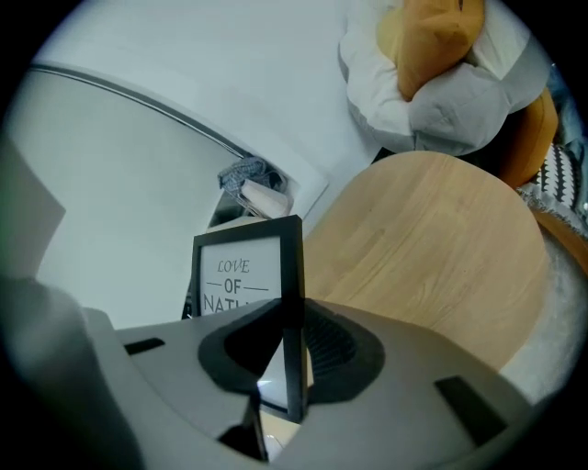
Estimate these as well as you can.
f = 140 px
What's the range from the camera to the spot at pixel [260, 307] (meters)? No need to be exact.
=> 0.09 m
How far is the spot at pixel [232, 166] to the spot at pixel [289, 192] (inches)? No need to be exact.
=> 11 in
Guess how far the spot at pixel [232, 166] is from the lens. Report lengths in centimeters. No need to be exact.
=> 51 cm
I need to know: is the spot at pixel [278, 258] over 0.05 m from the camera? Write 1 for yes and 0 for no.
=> 1
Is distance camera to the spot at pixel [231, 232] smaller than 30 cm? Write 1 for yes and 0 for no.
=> 1
